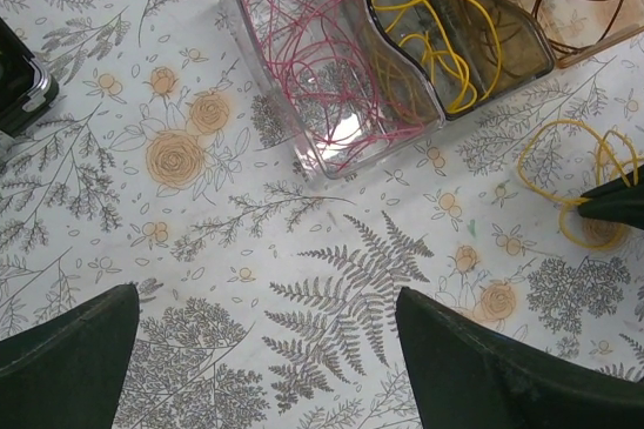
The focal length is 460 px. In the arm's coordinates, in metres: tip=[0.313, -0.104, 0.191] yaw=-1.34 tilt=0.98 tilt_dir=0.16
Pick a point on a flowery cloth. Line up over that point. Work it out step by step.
Flowery cloth: pixel (269, 409)
Where the gripper would land: (243, 292)
Error right in the image ≈ 0.019 m
Error up in the image ≈ -0.081 m
Image right, in the arm's axes = (cos(yaw), sin(yaw)) = (cos(-1.34), sin(-1.34)) = (0.229, -0.973)
Image up, in the arm's axes = (-sin(yaw), cos(yaw)) = (0.973, 0.229)
Move = error right × image right + error up × image up = 0.019 × (0.229, -0.973) + (-0.081) × (0.973, 0.229) = (-0.074, -0.037) m
Target = tip + move = (0.313, -0.104) + (-0.074, -0.037) = (0.239, -0.141) m
Length of the move = √((-0.074)² + (-0.037)²) = 0.083 m
Lined up before the move (within 0.02 m)? 0.083 ≥ 0.02, so no
